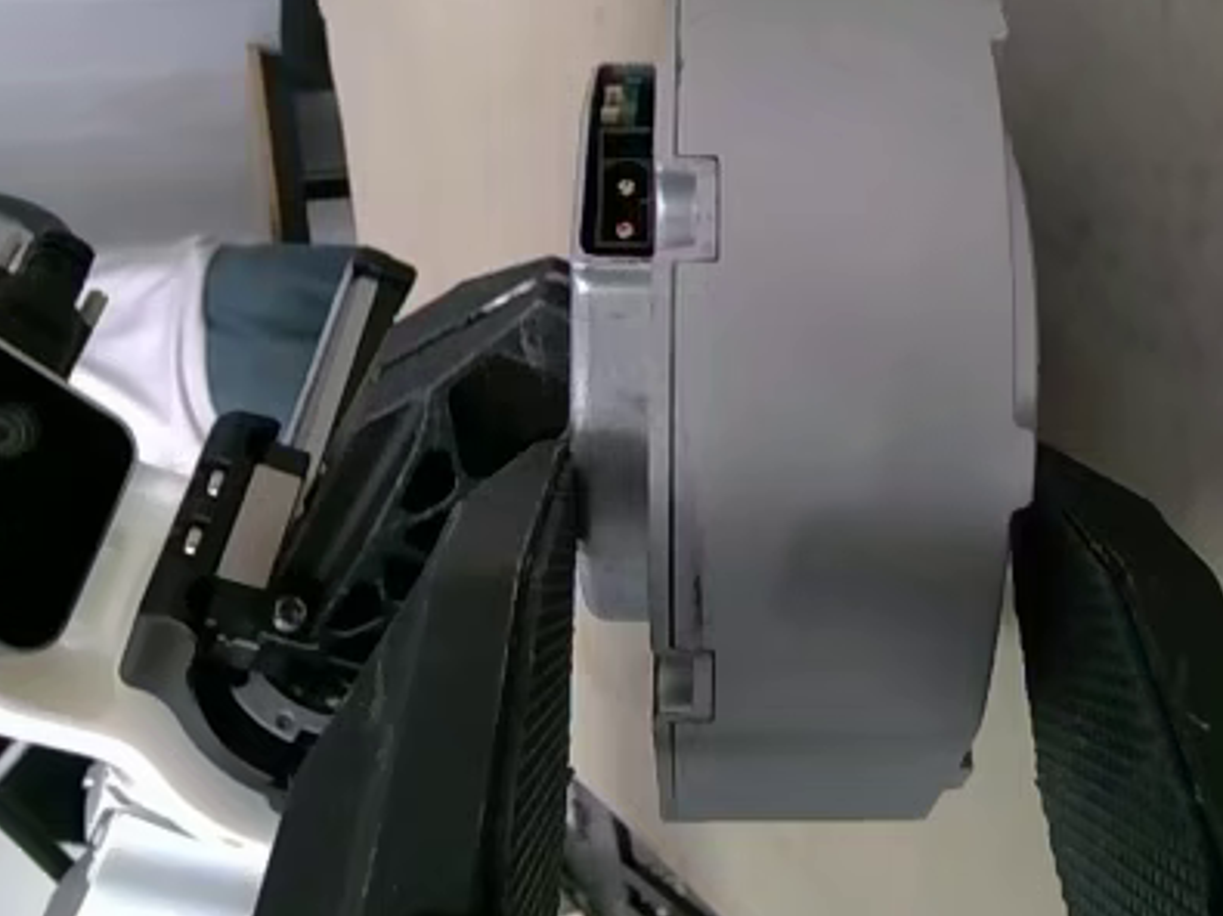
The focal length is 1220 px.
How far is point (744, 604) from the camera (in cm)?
8.4
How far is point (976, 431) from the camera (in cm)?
8.0
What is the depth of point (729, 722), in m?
0.087
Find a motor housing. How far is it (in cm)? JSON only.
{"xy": [837, 354], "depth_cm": 8.1}
